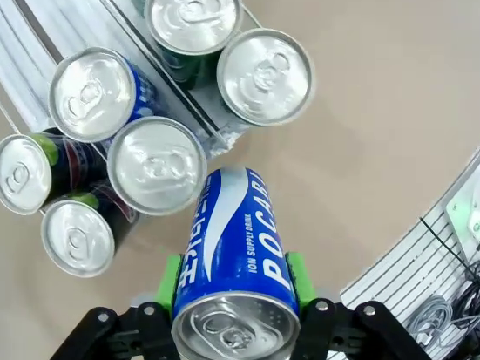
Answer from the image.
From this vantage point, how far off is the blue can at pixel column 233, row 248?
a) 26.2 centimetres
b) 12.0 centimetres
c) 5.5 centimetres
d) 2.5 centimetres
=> b) 12.0 centimetres
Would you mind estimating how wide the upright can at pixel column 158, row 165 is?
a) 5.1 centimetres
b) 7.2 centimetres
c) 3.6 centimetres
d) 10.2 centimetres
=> a) 5.1 centimetres
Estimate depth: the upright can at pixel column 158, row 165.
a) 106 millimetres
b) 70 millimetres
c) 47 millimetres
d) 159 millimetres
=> d) 159 millimetres
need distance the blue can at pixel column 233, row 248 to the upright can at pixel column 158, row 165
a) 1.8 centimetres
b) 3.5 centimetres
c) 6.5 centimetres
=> c) 6.5 centimetres
